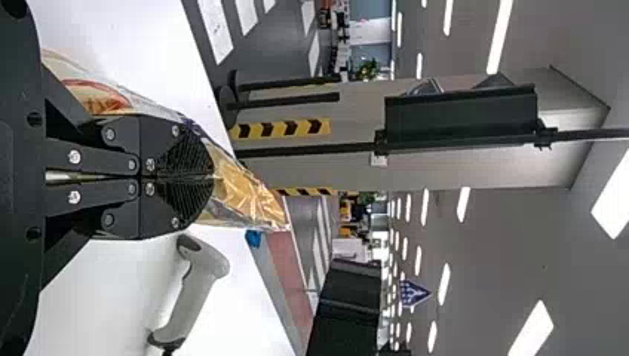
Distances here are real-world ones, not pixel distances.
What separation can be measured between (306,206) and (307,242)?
63.9cm

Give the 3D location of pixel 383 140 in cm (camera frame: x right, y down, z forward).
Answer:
(35.0, -18.5, 163.9)

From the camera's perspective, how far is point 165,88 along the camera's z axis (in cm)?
49.5

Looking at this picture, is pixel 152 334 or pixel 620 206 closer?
pixel 152 334

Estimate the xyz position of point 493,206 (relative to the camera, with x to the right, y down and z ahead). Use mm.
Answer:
(2381, 406, 4267)

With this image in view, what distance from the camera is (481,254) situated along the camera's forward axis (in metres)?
4.71

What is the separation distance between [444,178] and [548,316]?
1837 millimetres

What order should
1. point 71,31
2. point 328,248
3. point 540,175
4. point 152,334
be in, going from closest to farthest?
point 71,31 < point 152,334 < point 540,175 < point 328,248

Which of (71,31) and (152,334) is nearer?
(71,31)

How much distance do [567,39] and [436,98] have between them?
185.7 centimetres

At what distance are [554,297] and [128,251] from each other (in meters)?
3.69

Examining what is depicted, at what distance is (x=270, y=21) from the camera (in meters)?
3.87

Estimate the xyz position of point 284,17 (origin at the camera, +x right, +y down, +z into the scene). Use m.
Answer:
(-0.437, -2.283, 4.579)

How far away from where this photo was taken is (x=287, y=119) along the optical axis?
259.8 cm

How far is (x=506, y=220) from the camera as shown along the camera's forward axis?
3.89 m

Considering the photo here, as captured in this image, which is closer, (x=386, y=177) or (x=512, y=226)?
(x=386, y=177)

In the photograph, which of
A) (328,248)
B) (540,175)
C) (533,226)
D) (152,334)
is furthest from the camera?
(328,248)

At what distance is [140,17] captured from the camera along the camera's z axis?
1.454ft

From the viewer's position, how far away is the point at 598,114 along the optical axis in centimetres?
217.5

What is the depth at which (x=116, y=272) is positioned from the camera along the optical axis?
38.6cm

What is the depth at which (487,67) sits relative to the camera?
4136 mm

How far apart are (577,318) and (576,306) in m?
0.10

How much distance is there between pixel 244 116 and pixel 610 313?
3117mm
